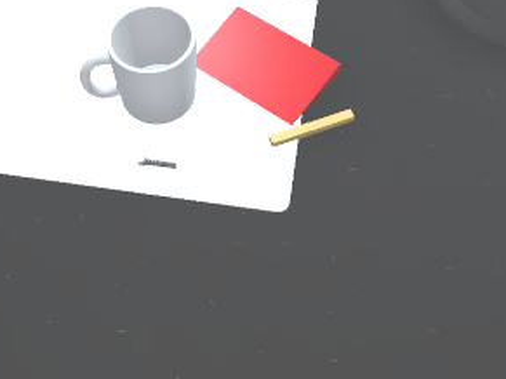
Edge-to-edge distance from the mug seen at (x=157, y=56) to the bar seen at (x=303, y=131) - 85 mm
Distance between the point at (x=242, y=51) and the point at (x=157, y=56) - 88 mm
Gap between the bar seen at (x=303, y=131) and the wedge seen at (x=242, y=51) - 7 mm
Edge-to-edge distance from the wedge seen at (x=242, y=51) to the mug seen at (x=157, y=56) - 12 mm
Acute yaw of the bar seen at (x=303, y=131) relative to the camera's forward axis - 67 degrees
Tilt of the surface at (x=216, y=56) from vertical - 81 degrees
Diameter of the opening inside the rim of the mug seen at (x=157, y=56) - 75 mm
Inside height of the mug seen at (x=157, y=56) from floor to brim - 84 mm
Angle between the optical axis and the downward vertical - 30 degrees
